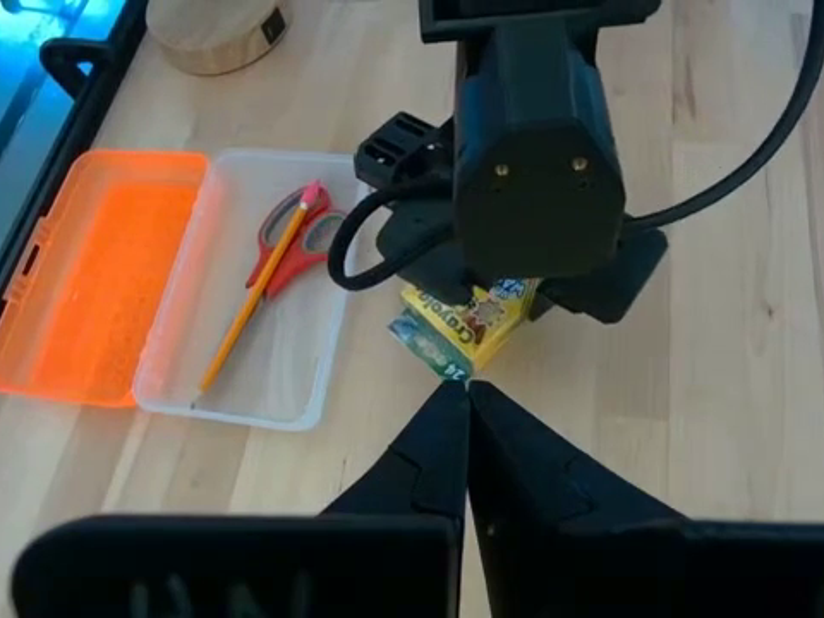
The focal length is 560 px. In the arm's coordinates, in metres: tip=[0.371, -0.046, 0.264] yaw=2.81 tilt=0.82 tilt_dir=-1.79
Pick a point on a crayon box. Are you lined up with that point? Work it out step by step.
Crayon box: pixel (466, 327)
Spot straight below the gripper: (483, 534)
Error right in the image ≈ -0.005 m
Error up in the image ≈ 0.124 m
Image right, in the arm's axes = (cos(yaw), sin(yaw)) = (cos(2.81), sin(2.81)) = (-0.946, 0.326)
Image up, in the arm's axes = (-sin(yaw), cos(yaw)) = (-0.326, -0.946)
Move = error right × image right + error up × image up = -0.005 × (-0.946, 0.326) + 0.124 × (-0.326, -0.946) = (-0.036, -0.119) m
Target = tip + move = (0.371, -0.046) + (-0.036, -0.119) = (0.335, -0.165) m
Distance to move = √((-0.036)² + (-0.119)²) = 0.124 m
Lined up (within 0.02 m)? 0.124 ≥ 0.02, so no
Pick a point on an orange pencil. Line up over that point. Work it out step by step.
Orange pencil: pixel (242, 316)
Spot straight below the gripper: (483, 534)
Error right in the image ≈ -0.170 m
Error up in the image ≈ 0.153 m
Image right, in the arm's axes = (cos(yaw), sin(yaw)) = (cos(2.81), sin(2.81)) = (-0.946, 0.326)
Image up, in the arm's axes = (-sin(yaw), cos(yaw)) = (-0.326, -0.946)
Move = error right × image right + error up × image up = -0.170 × (-0.946, 0.326) + 0.153 × (-0.326, -0.946) = (0.111, -0.200) m
Target = tip + move = (0.371, -0.046) + (0.111, -0.200) = (0.482, -0.246) m
Distance to move = √(0.111² + (-0.200)²) = 0.229 m
Already lined up (within 0.02 m)? 0.229 ≥ 0.02, so no
